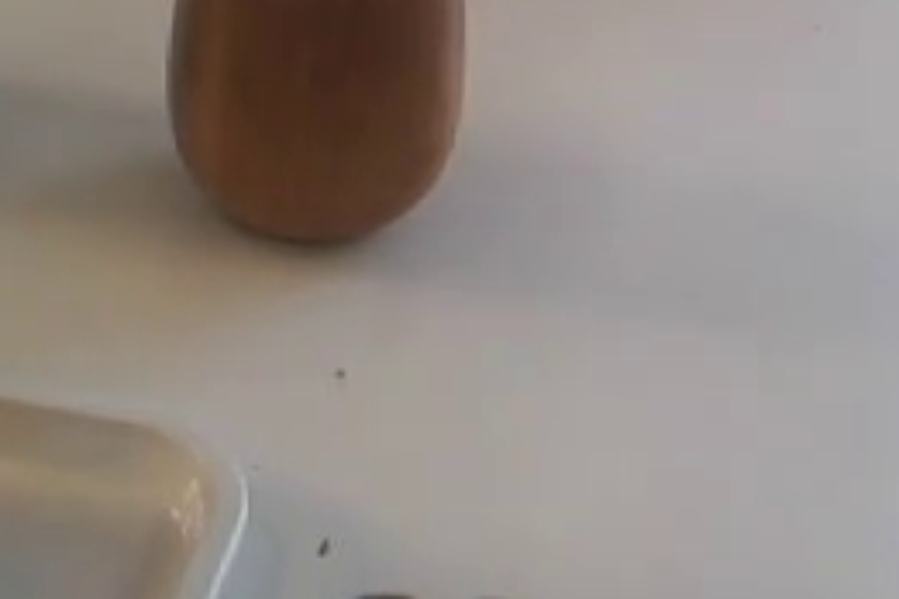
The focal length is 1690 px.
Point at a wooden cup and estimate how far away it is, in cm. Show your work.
Location: (318, 53)
Edge pixels: (170, 56), (463, 56)
Apparent size = 463 - 170 = 293 px
Physical size ~ 7.2 cm
Depth = focal length * physical size / apparent size = 1690 * 7.2 / 293 = 41.5 cm
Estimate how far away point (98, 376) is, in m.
0.391
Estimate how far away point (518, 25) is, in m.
0.561
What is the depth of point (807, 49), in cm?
56.4
